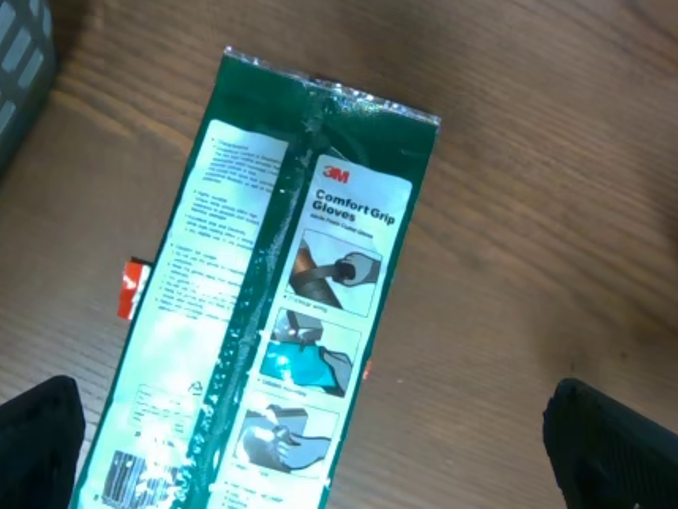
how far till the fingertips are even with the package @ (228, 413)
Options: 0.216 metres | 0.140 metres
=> 0.140 metres
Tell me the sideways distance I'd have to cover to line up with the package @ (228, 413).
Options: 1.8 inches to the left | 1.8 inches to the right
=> 1.8 inches to the left
